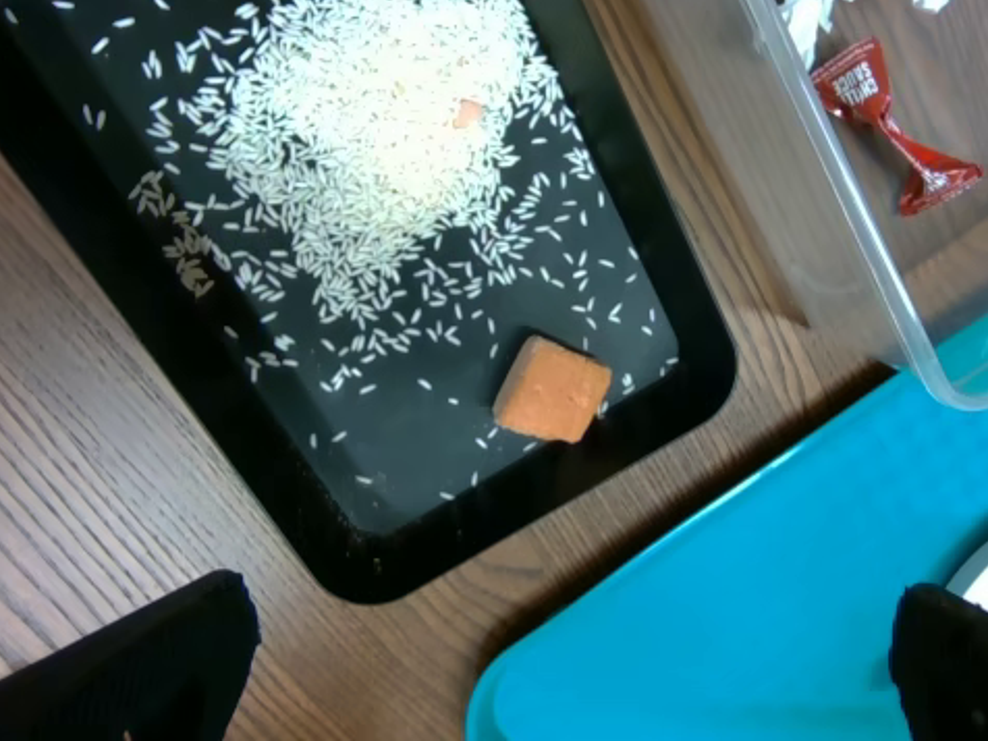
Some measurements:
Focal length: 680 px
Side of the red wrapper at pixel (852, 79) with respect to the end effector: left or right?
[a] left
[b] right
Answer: [b]
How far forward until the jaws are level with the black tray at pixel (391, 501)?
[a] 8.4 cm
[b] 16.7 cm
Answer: [b]
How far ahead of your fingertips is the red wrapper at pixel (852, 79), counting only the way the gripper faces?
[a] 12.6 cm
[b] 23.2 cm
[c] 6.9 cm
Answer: [b]
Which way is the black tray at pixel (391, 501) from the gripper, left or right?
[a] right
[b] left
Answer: [b]
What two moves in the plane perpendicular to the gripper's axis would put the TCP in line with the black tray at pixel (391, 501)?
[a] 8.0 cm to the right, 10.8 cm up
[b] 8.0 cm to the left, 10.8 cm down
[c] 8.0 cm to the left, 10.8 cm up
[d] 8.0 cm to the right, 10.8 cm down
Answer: [b]
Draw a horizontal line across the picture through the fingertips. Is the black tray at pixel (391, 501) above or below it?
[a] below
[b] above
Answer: [b]
